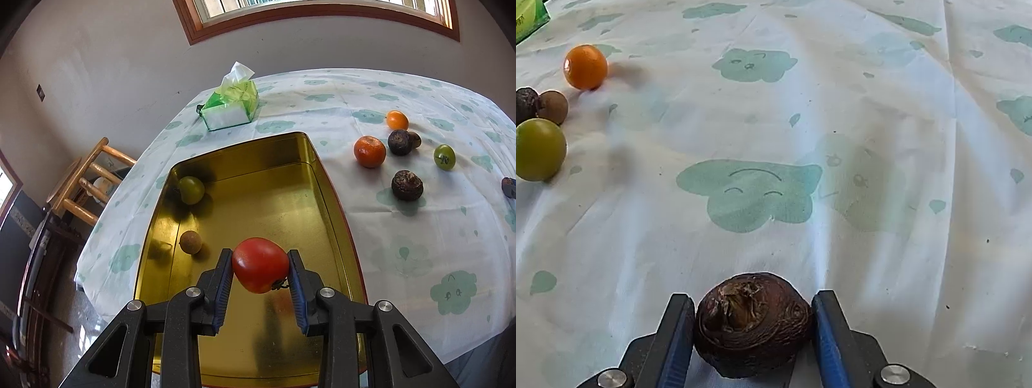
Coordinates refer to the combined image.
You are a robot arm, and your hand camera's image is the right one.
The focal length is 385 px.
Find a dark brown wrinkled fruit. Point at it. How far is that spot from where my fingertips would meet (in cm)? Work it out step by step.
Where the fingertips would meet: at (756, 313), depth ≈ 12.9 cm
Dark brown wrinkled fruit: at (752, 323), depth ≈ 10.7 cm
Ahead = object depth − fingertip depth = 10.7 − 12.9 = -2.2 cm
Right of the fingertips ≈ -0.1 cm
Down from the fingertips ≈ -0.3 cm
Straight-line distance = √(ahead² + right² + down²) = √((-2.2)² + (-0.1)² + (-0.3)²) = 2.2 cm
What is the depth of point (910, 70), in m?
0.218
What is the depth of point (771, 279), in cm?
11.9
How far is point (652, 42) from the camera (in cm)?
31.2
